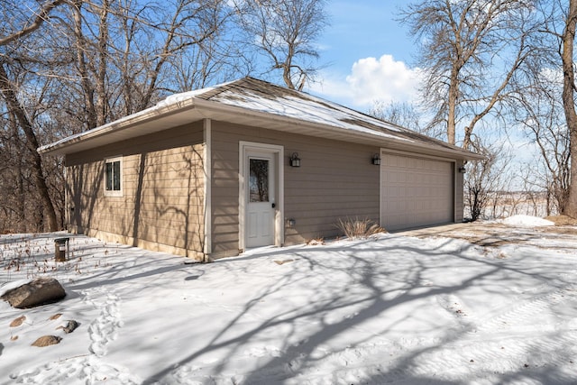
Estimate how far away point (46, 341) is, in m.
2.785
